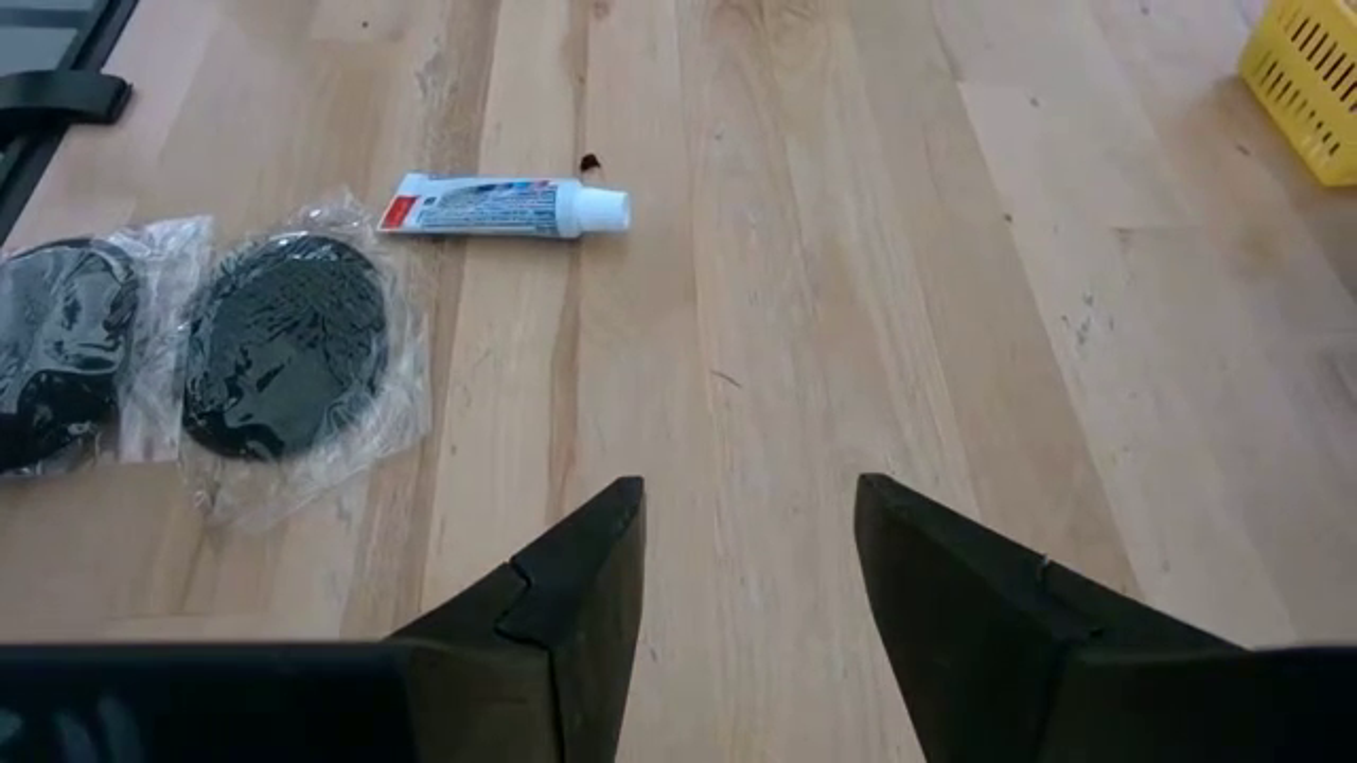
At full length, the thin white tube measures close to 0.10 metres.
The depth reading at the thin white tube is 0.28 metres.
